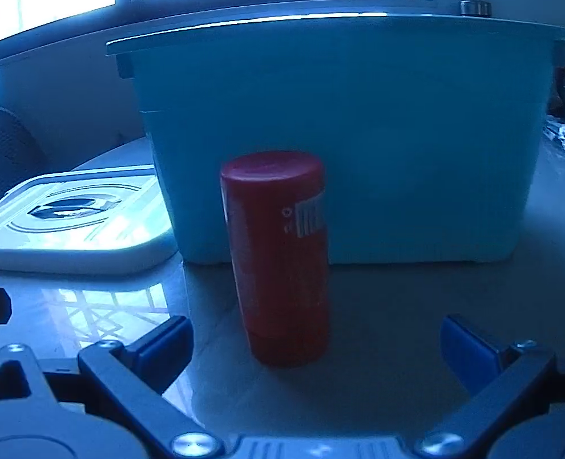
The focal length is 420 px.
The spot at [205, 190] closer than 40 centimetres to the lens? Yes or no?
Yes.
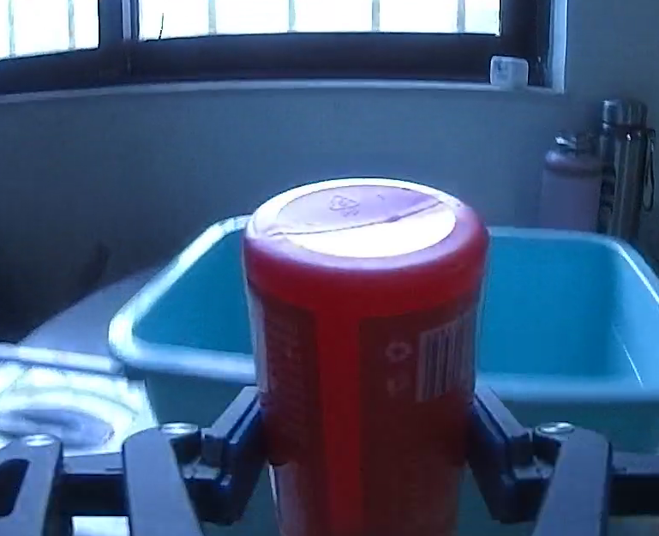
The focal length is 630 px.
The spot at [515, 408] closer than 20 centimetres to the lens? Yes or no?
No.
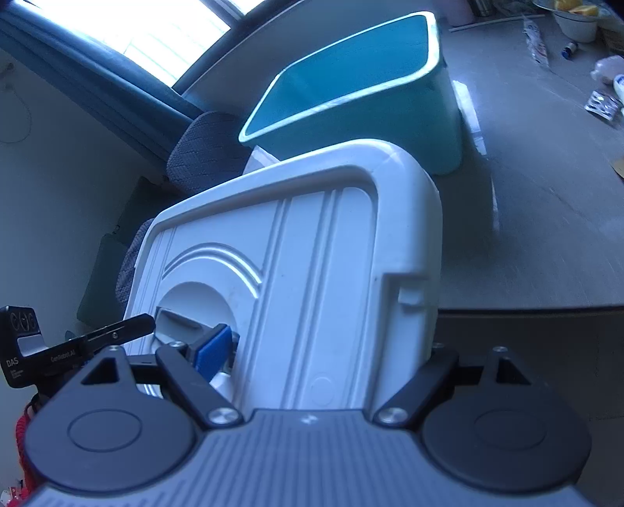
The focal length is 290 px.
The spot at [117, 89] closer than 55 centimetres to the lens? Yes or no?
No.
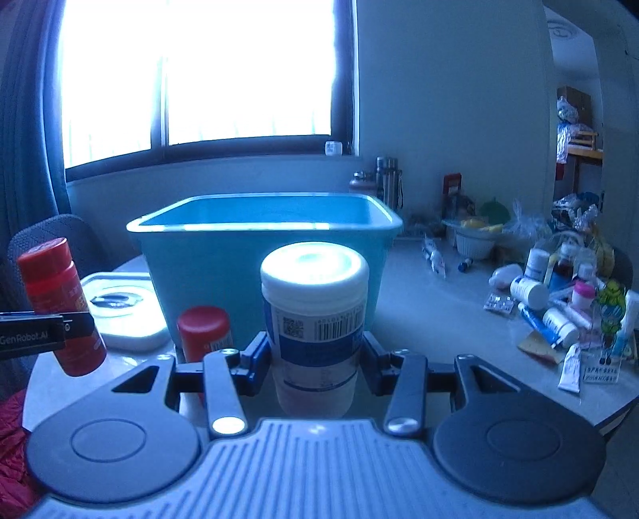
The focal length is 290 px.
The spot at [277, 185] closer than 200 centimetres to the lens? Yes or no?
Yes.
